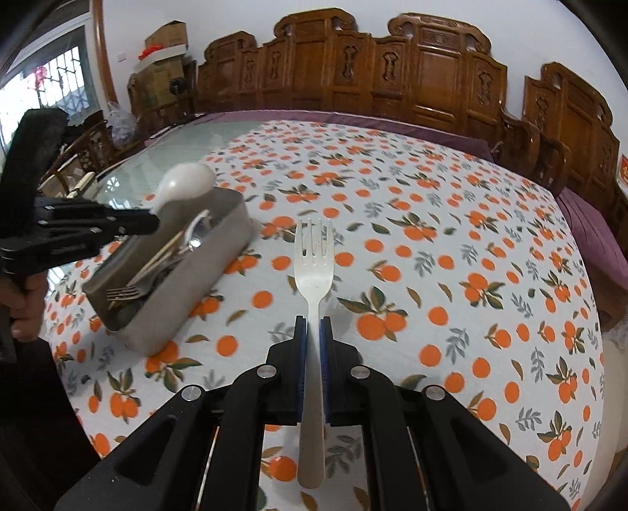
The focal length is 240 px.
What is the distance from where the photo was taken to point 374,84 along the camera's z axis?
94.2cm

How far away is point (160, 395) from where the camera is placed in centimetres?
16.4

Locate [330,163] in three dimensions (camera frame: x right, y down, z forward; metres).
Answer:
(0.033, -0.186, 0.415)

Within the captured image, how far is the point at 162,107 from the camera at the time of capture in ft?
4.177

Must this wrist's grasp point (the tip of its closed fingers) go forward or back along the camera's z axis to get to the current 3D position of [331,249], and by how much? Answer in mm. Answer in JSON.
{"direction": "forward", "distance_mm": 21}

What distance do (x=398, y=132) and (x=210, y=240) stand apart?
0.942 metres

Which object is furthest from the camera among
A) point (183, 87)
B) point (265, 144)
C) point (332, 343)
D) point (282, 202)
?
point (183, 87)

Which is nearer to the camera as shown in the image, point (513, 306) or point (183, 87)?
point (513, 306)

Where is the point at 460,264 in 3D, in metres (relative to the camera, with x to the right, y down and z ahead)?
(0.171, -0.001, 0.242)

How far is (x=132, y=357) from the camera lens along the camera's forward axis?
18.6 cm

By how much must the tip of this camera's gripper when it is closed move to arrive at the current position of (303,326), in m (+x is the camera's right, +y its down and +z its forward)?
(-0.005, -0.008, -0.017)

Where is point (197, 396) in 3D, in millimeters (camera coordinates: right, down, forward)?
(-37, 42, 63)

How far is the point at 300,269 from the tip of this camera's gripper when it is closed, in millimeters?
38

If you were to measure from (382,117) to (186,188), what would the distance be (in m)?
1.175

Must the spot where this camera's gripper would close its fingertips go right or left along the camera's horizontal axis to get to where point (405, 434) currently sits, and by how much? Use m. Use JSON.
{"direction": "right", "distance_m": 0.024}

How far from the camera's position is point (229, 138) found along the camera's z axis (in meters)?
0.582

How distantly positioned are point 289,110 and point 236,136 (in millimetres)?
790

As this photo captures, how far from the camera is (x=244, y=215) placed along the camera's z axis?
26.0 cm

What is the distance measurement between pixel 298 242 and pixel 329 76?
1335 mm

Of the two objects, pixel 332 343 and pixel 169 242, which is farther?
pixel 169 242

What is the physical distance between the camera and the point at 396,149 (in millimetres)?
459

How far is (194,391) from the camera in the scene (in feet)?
0.213

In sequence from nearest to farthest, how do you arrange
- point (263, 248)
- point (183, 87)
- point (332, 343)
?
point (332, 343) < point (263, 248) < point (183, 87)

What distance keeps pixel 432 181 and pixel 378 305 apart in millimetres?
276

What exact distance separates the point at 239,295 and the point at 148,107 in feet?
6.727

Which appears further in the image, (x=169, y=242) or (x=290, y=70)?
(x=290, y=70)

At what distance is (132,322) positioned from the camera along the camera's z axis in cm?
15.4
